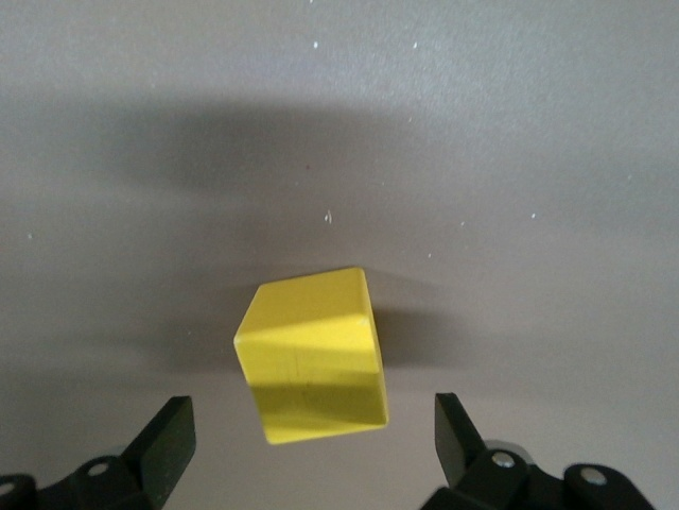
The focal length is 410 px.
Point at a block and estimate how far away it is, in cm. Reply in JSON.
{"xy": [311, 356], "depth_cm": 14.3}
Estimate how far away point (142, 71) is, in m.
0.161
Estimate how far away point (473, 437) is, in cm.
11.9
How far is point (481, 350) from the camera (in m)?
0.198
